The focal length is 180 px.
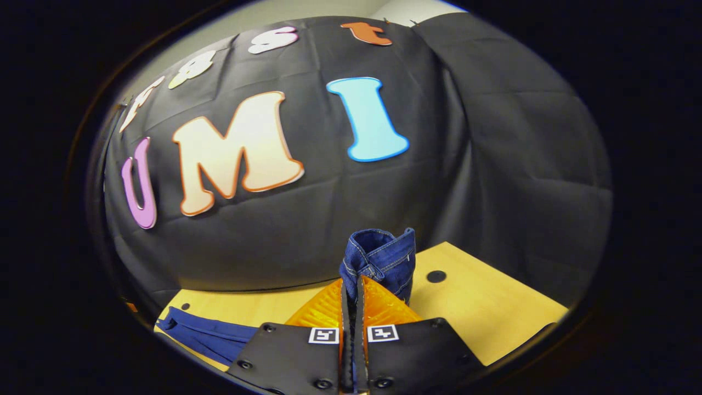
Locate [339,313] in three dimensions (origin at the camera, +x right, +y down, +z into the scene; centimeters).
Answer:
(-0.7, 7.1, 8.0)

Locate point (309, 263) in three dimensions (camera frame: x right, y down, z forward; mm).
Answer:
(-114, 185, 430)

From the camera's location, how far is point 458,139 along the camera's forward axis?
19.95 inches

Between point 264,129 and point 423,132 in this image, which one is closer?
point 264,129

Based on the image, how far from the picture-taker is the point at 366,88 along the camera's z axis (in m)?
0.388

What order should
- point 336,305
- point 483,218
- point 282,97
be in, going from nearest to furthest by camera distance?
point 336,305
point 282,97
point 483,218

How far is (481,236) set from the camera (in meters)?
0.546

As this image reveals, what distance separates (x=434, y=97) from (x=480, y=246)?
26.35 inches

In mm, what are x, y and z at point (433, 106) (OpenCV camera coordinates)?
(273, -363, 457)

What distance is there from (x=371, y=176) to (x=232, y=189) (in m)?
0.347

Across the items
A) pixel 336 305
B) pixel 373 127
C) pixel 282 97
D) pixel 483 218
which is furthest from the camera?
pixel 483 218

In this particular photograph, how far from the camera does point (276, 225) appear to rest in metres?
0.391

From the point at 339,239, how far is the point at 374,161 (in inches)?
9.61

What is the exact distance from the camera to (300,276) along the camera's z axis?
43.3 cm

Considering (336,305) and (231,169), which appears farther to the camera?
(231,169)

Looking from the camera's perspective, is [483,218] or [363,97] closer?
[363,97]

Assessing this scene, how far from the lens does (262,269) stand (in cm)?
40.1

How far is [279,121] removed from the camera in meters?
0.346

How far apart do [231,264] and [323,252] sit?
0.893 ft

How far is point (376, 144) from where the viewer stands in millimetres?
426

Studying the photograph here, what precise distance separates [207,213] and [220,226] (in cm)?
5.3

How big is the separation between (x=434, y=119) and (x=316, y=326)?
63.3 centimetres

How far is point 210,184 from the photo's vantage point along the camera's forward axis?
323mm
